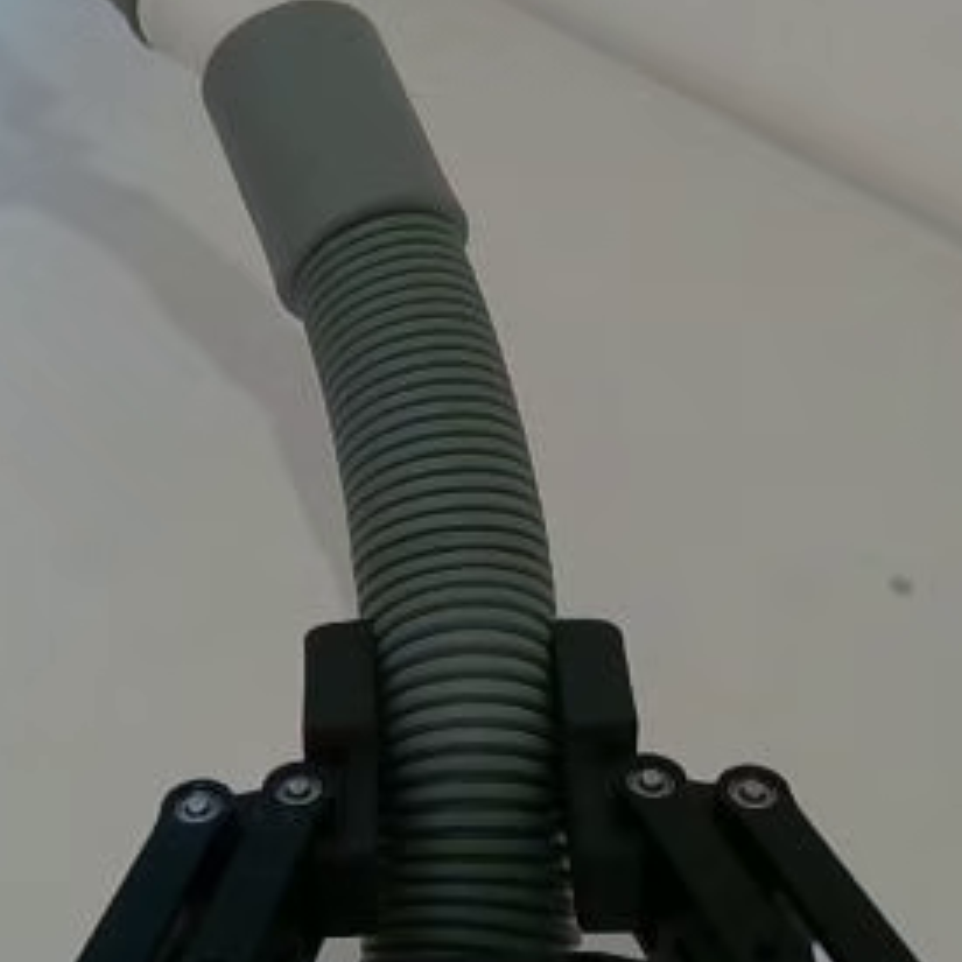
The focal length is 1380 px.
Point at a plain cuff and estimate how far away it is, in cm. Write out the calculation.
Location: (320, 145)
Endpoints: (238, 184), (409, 103)
Apparent span = √((409 - 238)² + (184 - 103)²) = 189 px
Real span ≈ 2.7 cm
Depth = focal length × real span / apparent span = 1380 × 2.7 / 189 = 19.7 cm
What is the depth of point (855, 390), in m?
0.387
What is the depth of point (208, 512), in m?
0.333
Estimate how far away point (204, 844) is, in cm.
14.2
